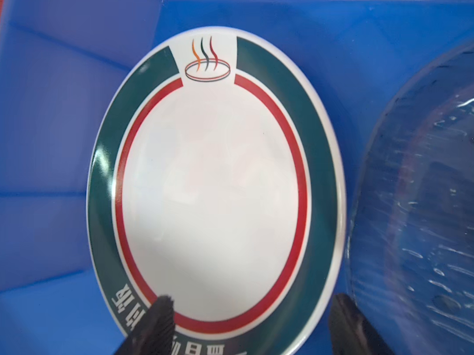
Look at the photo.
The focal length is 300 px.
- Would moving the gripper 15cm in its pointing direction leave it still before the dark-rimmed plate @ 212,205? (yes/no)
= No.
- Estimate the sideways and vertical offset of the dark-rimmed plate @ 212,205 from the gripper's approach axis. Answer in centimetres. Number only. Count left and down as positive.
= 2.1, 2.4
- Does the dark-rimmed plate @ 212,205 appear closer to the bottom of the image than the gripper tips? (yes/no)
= No.
